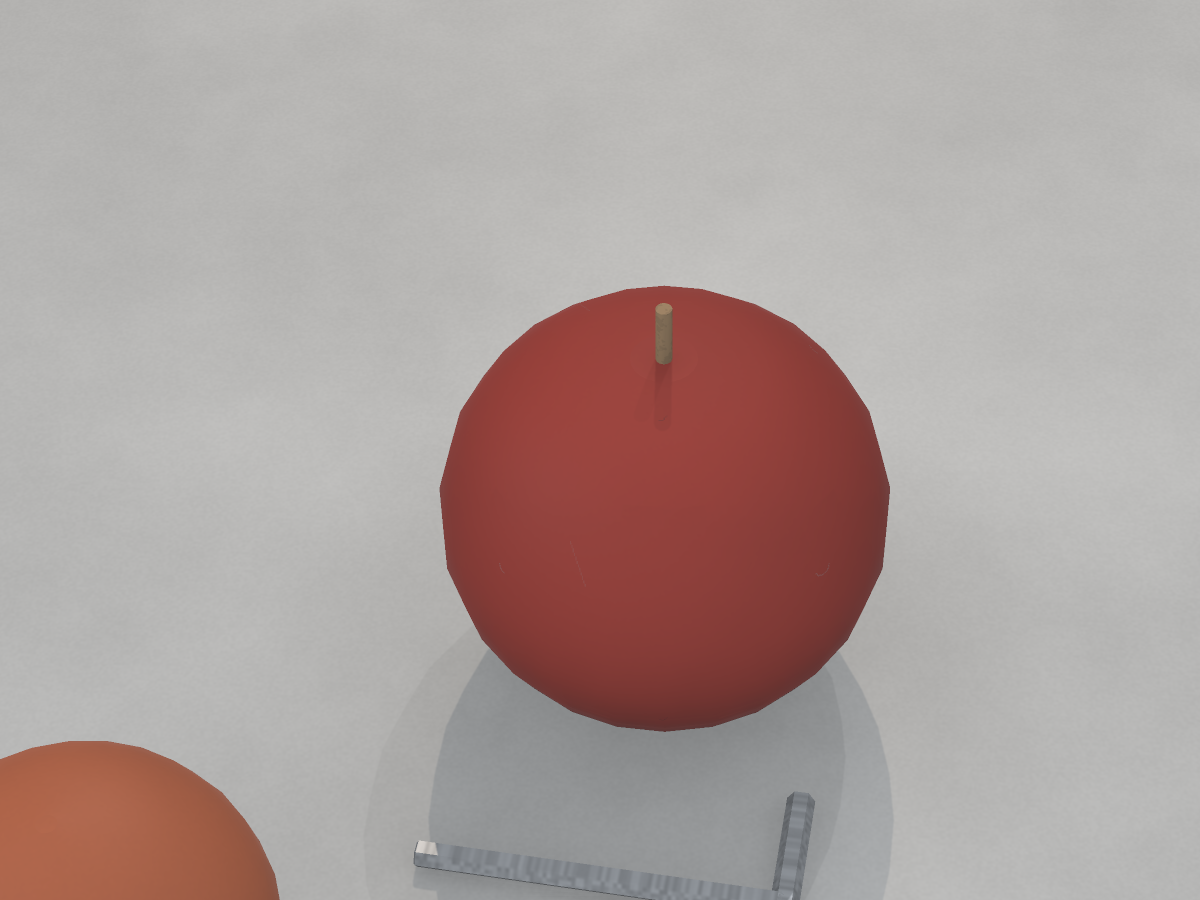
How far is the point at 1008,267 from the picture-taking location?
19.76 inches

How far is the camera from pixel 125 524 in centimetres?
46.0

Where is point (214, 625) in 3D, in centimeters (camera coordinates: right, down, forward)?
(-6.5, 3.0, 44.3)

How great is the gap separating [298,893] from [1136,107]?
24.7 cm

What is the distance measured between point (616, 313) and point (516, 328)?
93mm

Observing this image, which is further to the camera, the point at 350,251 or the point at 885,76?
the point at 885,76

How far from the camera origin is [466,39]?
0.555 metres

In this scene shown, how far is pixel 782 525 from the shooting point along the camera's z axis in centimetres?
38.4

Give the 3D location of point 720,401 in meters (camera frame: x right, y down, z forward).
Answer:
(0.018, -0.007, 0.387)

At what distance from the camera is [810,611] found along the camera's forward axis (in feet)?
1.285

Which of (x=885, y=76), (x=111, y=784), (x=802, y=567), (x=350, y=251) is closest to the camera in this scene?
(x=111, y=784)

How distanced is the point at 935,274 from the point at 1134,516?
7.0 cm

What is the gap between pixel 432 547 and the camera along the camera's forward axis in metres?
0.455

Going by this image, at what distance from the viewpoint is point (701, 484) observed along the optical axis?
38.1 centimetres

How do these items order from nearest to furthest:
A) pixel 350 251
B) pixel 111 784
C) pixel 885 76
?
pixel 111 784 < pixel 350 251 < pixel 885 76

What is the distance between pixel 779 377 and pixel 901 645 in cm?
6.6

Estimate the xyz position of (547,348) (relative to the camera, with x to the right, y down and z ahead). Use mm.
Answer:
(-8, -16, 400)

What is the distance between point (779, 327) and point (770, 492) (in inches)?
1.29

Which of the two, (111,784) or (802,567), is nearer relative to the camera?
(111,784)

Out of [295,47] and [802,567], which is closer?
[802,567]

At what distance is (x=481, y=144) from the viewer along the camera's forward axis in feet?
1.741

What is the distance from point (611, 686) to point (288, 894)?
6.1 cm

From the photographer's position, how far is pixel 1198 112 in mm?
533
